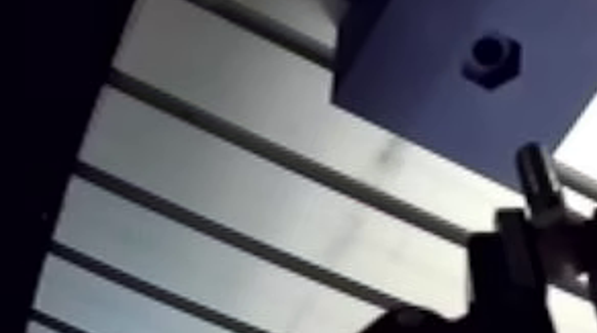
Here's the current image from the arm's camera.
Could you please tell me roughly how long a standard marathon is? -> A standard marathon is about 42.2 kilometres long.
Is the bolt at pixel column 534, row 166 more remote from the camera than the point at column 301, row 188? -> Nope.
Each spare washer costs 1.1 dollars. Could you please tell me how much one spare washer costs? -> 1.1 dollars
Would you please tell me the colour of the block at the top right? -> The block is dark blue.
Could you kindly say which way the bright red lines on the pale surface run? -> The lines on the pale surface are dark rather than bright red, and they slope down towards the right.
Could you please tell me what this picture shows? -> A tilted, slightly blurry view shows a dark blue block with a hexagonal feature on its face, above a pale surface crossed by dark lines, with dark gripper-like parts and a shiny cylindrical piece at the lower right.
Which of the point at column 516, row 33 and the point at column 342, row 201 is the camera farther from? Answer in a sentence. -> Checking the point at column 516, row 33 against the point at column 342, row 201, the farther from the camera turns out to be the point at column 342, row 201.
